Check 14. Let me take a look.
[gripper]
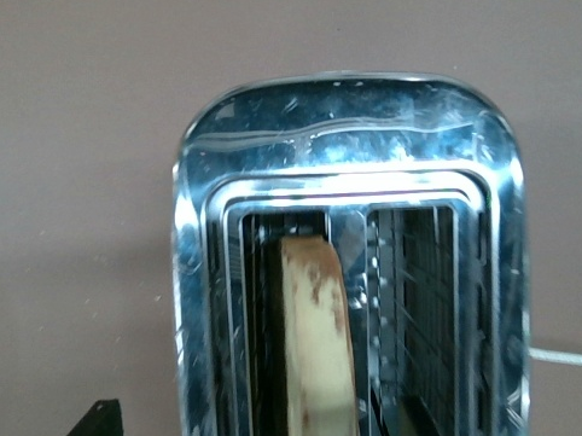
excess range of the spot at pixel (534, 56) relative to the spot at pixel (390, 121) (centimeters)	17.2
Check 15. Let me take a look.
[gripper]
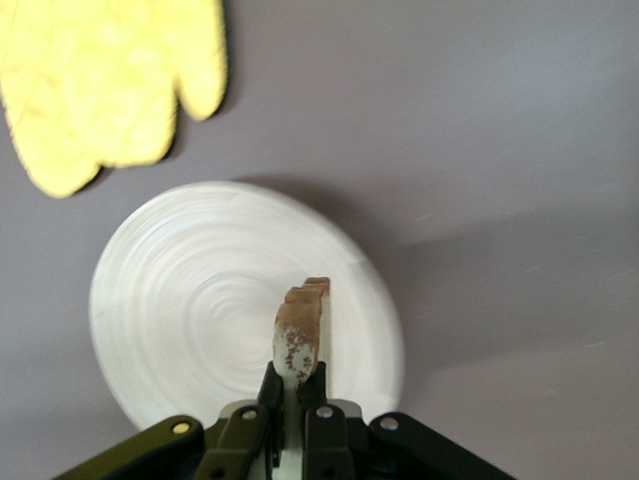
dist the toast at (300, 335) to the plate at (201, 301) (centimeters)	26.8
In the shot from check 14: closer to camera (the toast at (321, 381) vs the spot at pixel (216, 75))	toast at (321, 381)
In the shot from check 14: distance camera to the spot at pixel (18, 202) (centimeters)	37.8
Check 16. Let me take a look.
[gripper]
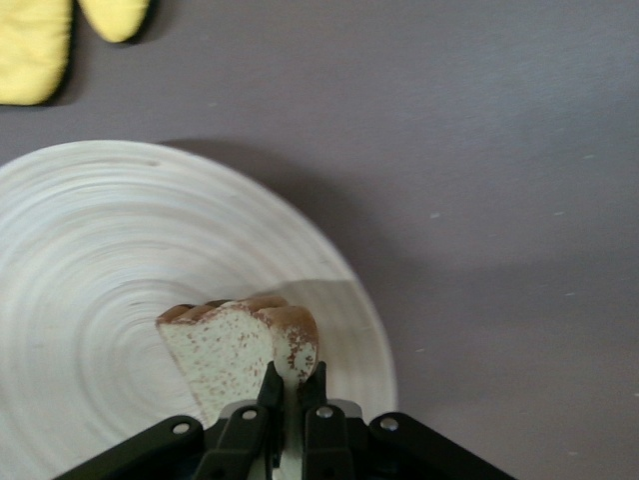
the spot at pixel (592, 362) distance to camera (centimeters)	23.7
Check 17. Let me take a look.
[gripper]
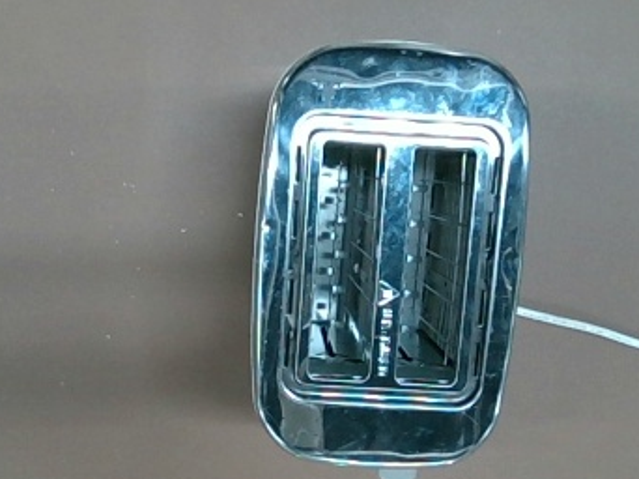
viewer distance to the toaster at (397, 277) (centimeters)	42.2
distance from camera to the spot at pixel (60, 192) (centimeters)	57.8
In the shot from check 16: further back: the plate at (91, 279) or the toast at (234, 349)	plate
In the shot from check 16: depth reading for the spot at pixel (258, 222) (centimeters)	21.0
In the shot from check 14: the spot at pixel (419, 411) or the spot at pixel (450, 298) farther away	spot at pixel (450, 298)
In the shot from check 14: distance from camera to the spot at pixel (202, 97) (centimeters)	37.1
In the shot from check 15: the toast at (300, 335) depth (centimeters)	13.6
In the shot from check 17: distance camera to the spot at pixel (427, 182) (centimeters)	51.5
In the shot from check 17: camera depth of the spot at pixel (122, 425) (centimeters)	59.7
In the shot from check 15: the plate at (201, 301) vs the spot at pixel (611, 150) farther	plate at (201, 301)
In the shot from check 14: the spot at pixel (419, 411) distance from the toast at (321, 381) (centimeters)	3.3
